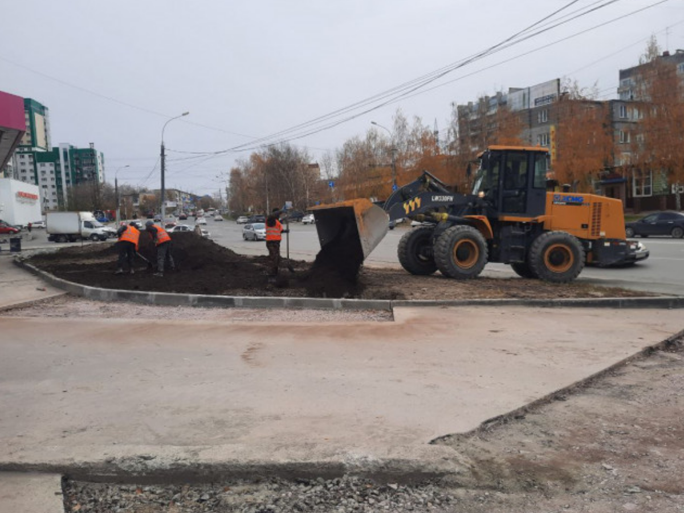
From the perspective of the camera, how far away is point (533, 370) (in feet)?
19.2

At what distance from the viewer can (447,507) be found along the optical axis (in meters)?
3.22

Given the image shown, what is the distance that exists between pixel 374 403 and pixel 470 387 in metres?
1.06

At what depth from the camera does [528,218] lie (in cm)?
1300

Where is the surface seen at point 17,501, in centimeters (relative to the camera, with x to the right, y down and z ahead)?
(-192, 146, 325)

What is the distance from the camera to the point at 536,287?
11.6m

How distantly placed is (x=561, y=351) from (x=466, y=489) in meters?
3.83

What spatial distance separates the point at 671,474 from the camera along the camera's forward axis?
3.57m

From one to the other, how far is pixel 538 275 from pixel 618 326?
4.73 m

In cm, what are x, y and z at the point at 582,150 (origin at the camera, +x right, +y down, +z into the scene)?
(1919, -842, 4362)

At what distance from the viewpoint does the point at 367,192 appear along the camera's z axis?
213 ft

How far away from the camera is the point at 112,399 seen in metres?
4.98

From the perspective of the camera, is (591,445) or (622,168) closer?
(591,445)

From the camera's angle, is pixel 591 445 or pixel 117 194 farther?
pixel 117 194

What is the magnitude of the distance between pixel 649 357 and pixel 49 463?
6.32m

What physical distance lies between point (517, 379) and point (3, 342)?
6591mm

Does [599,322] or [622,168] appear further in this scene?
[622,168]

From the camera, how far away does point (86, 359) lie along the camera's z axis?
21.2 ft

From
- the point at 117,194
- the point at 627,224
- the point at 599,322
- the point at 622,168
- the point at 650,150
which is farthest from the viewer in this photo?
the point at 117,194

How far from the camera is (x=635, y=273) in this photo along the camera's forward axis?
1505cm

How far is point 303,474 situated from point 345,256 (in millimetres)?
8661

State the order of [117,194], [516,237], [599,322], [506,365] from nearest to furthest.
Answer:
[506,365]
[599,322]
[516,237]
[117,194]

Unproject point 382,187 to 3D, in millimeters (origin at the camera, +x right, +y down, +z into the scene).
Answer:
(4496, -7640, 60406)
